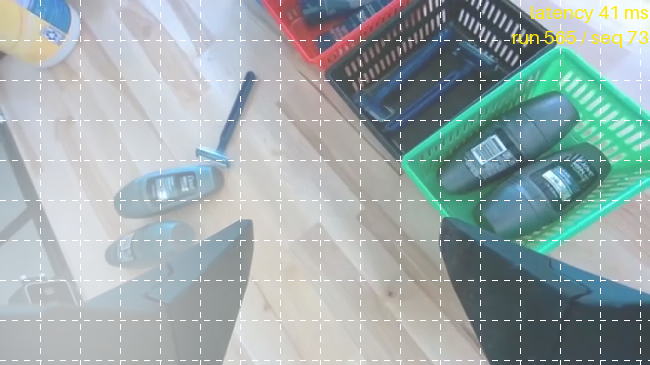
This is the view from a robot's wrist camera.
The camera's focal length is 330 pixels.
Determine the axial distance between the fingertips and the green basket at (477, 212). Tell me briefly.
0.139 meters.
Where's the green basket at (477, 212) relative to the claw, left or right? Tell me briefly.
Right, judging by the image.
